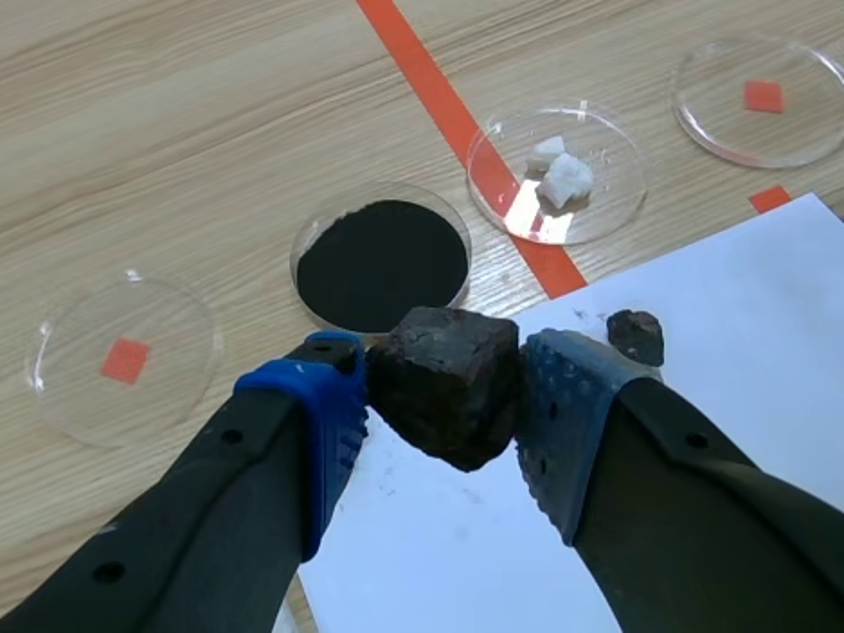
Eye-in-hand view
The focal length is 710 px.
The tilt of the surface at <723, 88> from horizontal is 0 degrees.
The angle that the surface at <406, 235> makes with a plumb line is 89 degrees.
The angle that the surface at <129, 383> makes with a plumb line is 90 degrees.
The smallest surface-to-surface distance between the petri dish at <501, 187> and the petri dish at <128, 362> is 14.4cm.
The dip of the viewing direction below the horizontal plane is 60 degrees.
